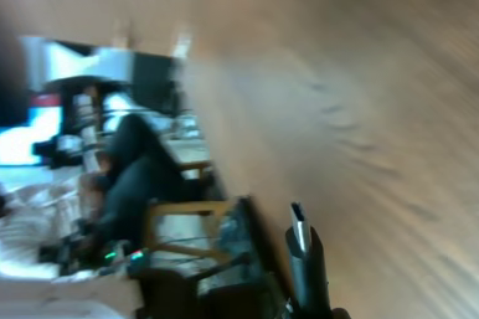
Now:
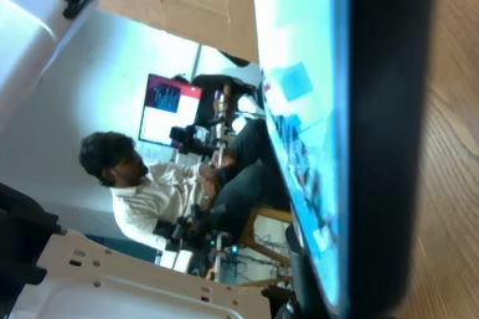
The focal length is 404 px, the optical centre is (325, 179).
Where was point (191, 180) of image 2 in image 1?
[72, 195]
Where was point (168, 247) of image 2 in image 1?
[61, 273]
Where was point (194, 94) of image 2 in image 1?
[49, 103]
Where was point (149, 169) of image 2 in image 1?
[15, 195]
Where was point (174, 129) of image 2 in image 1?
[36, 145]
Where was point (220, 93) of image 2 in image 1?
[83, 96]
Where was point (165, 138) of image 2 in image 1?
[29, 157]
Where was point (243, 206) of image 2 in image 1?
[136, 208]
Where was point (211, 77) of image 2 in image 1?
[69, 80]
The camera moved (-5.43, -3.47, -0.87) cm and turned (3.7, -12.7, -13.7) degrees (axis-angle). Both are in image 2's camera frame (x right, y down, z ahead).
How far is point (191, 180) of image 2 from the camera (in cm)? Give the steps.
Same point in image 1: (72, 195)
Lens distortion: small
With the camera's turn undone = (72, 195) rotated by (-3.7, 12.7, 13.7) degrees = (182, 174)
Parallax in x = 182 − 191 = -9 px, too small to triangulate
Depth ≈ 200.2 cm
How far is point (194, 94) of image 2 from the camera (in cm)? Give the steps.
Same point in image 1: (49, 103)
Lens distortion: small
With the camera's turn undone = (49, 103) rotated by (-3.7, 12.7, 13.7) degrees = (185, 91)
Parallax in x = 185 − 194 = -9 px, too small to triangulate
Depth ≈ 282.0 cm
